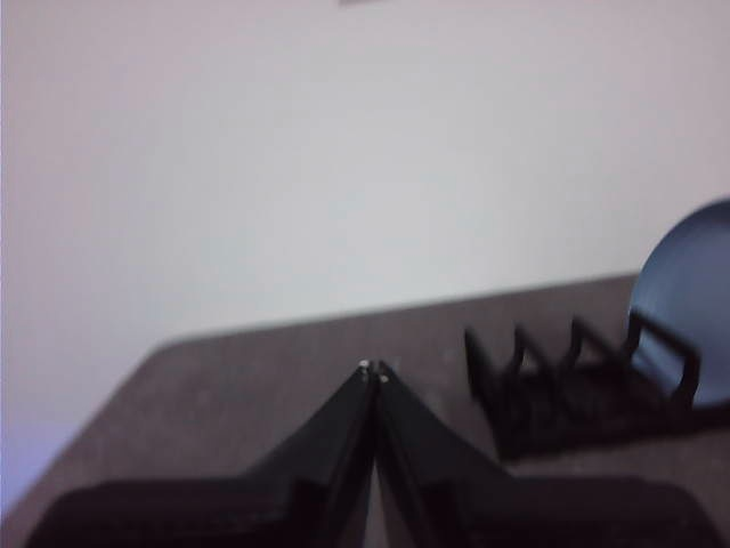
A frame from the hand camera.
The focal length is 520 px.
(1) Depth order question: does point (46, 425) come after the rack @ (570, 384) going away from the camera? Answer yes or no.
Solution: yes
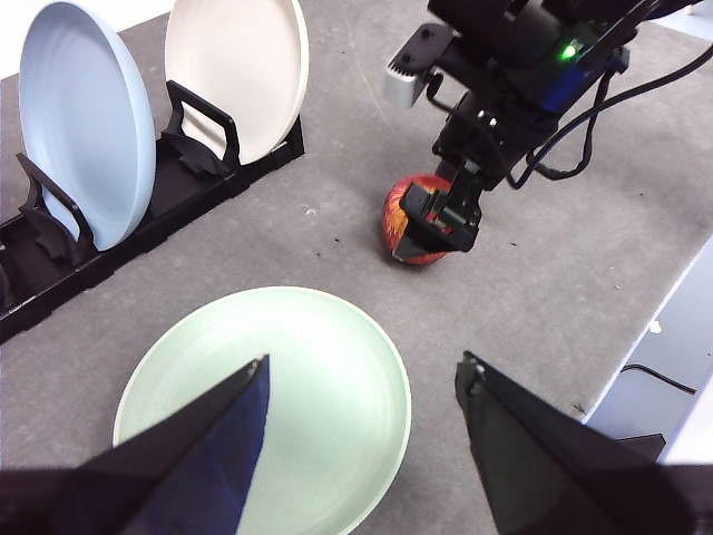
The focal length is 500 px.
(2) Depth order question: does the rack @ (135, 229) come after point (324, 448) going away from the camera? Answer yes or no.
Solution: yes
